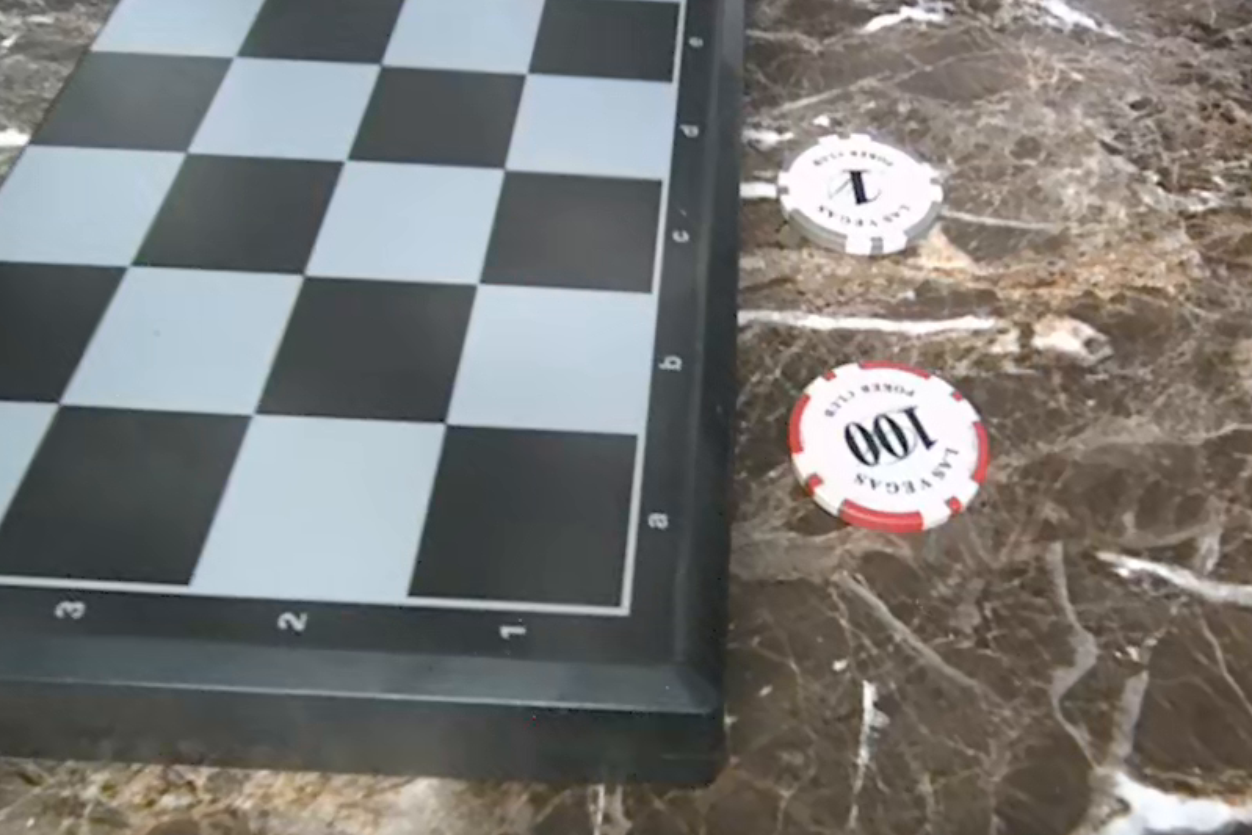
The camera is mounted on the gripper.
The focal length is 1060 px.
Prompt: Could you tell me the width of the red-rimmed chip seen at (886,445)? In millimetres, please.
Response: Roughly 40 millimetres.

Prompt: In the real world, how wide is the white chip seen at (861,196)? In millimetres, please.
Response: Roughly 37 millimetres.

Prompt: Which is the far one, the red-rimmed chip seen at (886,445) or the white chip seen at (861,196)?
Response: The white chip.

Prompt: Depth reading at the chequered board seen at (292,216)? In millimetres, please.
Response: Roughly 199 millimetres.

